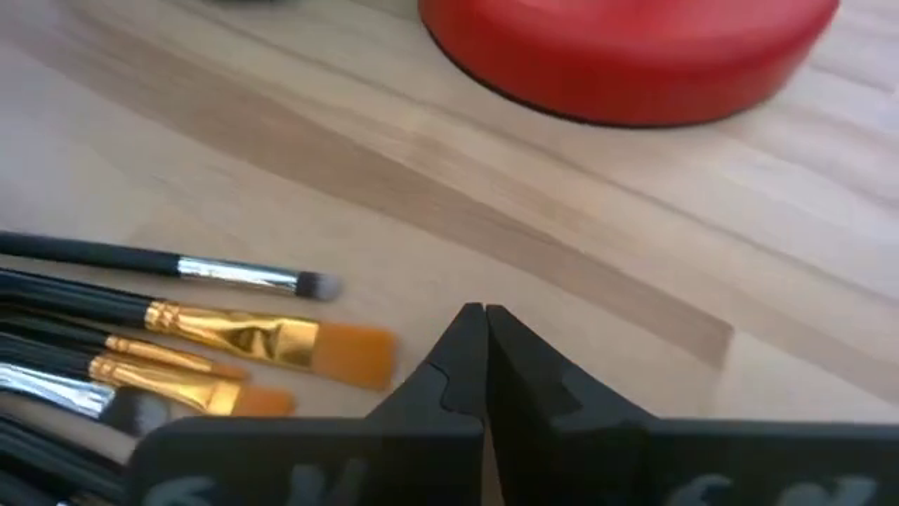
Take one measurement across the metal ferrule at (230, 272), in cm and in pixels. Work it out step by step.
Physical span ≈ 3.2 cm
Edge pixels: (179, 265), (297, 282)
Span in pixels = √((297 - 179)² + (282 - 265)²) = 119 px
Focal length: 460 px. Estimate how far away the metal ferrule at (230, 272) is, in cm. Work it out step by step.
Distance = focal length × physical span / span in pixels = 460 × 3.2 / 119 = 12.4 cm
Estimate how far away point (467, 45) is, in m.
0.149
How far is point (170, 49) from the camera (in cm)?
16.5
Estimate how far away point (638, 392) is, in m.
0.103
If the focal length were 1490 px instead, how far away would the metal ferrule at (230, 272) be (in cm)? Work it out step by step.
Distance = focal length × physical span / span in pixels = 1490 × 3.2 / 119 = 40.1 cm
